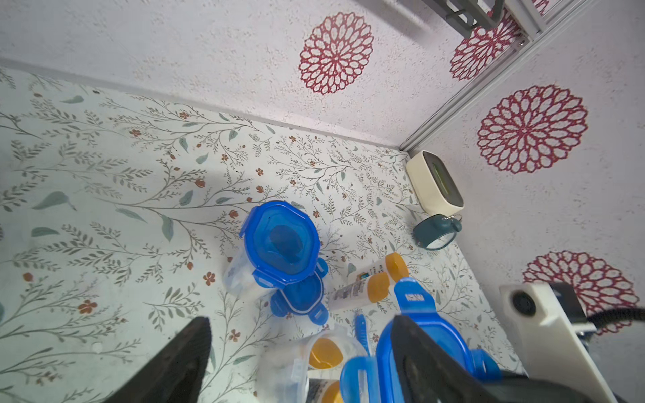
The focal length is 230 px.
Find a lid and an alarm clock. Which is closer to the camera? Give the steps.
Lid: at (278, 231), depth ≈ 24.7 cm
Alarm clock: at (433, 183), depth ≈ 67.0 cm
Comparison: 24.7 < 67.0
Answer: lid
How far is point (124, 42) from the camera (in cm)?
35.5
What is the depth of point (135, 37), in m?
0.353
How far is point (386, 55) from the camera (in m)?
0.522
